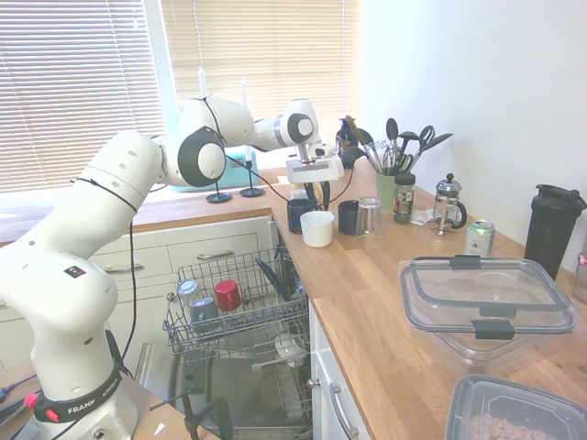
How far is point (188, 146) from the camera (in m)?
0.67
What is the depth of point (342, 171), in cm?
109.1
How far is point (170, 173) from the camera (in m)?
0.70
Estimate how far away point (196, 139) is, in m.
0.68
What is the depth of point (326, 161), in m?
1.09
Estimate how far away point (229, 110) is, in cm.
78.9
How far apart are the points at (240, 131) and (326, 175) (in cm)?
37.0
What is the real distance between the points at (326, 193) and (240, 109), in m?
0.44
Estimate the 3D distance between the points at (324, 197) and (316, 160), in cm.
12.4
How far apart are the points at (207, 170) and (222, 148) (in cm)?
6.3
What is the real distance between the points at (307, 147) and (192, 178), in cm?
48.9
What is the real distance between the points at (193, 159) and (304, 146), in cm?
48.9
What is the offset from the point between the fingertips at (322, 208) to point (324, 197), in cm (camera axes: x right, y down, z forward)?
0.3, -3.4, -3.3
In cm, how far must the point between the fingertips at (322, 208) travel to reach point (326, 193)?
5.7
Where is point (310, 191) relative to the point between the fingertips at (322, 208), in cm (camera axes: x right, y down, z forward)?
-4.0, -5.7, -0.9
